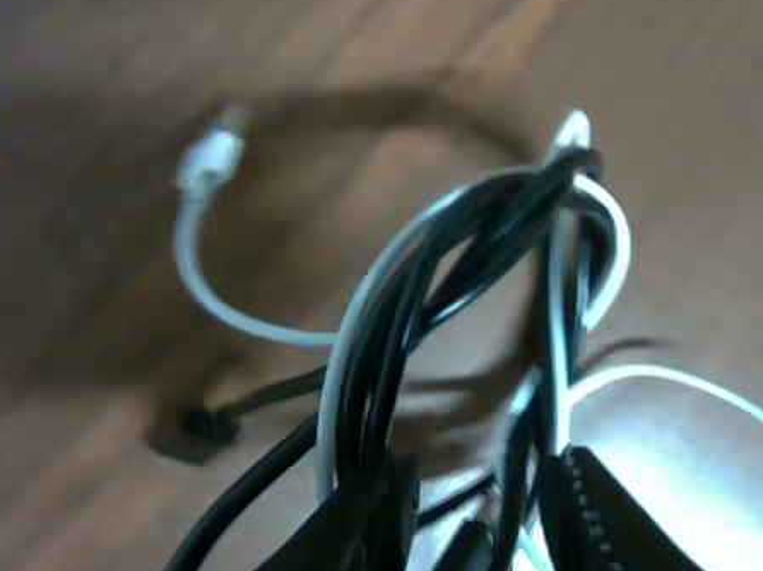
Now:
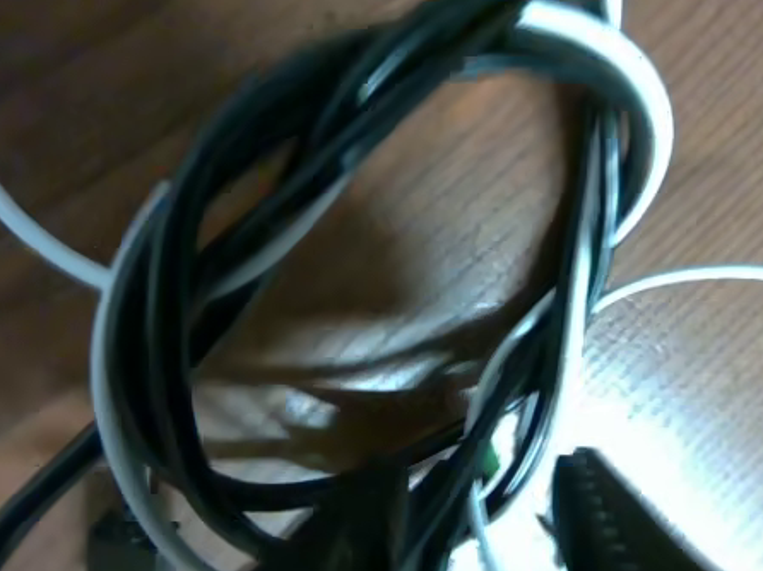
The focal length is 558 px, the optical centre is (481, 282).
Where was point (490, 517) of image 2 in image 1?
out of view
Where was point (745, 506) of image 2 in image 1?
out of view
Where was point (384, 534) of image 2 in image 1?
on the gripper
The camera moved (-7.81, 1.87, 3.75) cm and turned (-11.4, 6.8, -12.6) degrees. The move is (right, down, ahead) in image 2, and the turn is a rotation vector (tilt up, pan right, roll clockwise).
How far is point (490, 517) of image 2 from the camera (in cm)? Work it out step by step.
In image 1: out of view, so can't triangulate
Estimated depth ≈ 12.9 cm
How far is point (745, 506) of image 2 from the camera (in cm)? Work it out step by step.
In image 1: out of view, so can't triangulate
Estimated depth ≈ 17.1 cm
